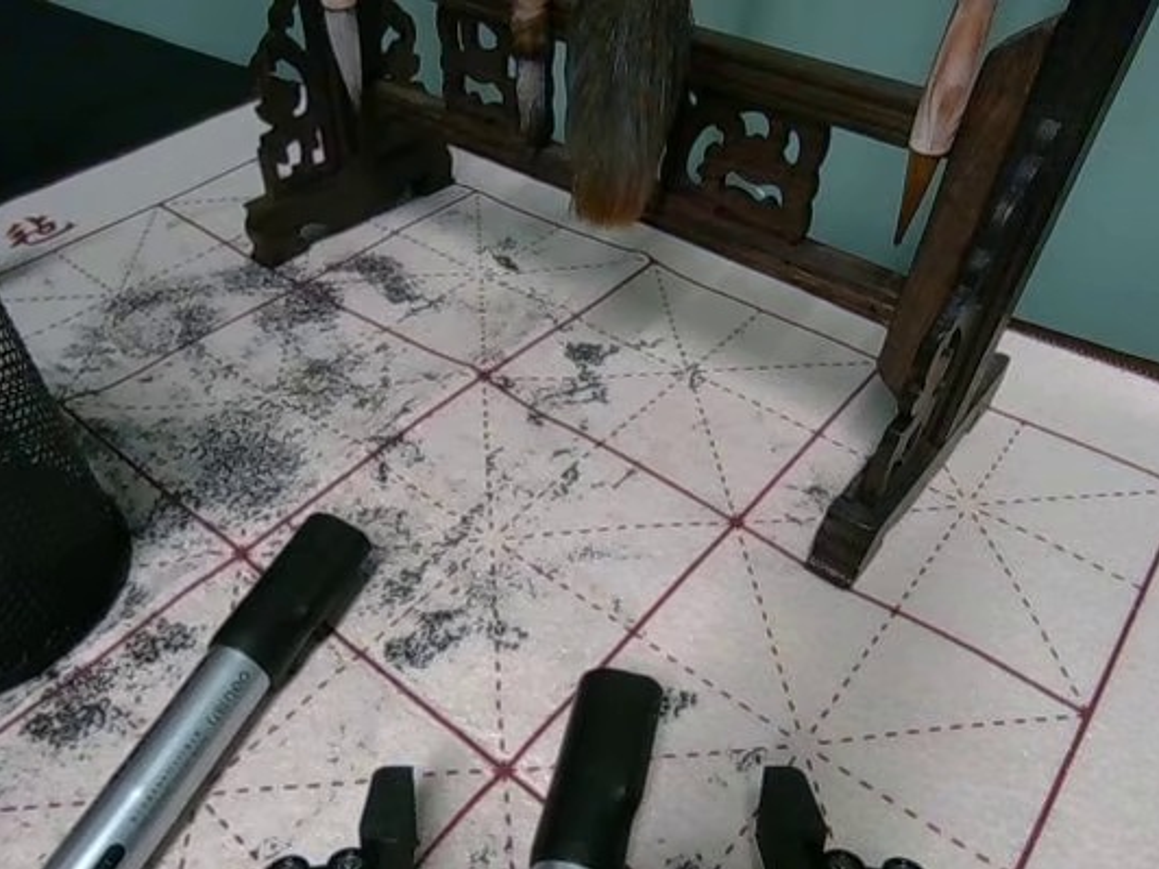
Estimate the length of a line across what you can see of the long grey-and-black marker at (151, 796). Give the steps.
Actual size: about 1.6 cm
Opposite edges: (117, 771), (180, 818)
Size in the image = sqrt((180 - 117)^2 + (818 - 771)^2) = 79 px
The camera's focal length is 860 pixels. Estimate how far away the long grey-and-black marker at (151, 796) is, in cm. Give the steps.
Distance = focal length * actual size / size in the image = 860 * 1.6 / 79 = 17.4 cm
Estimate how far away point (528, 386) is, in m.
0.289
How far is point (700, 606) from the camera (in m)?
0.227
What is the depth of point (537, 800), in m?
0.192
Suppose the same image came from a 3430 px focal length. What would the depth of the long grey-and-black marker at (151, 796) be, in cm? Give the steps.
Distance = focal length * actual size / size in the image = 3430 * 1.6 / 79 = 69.5 cm
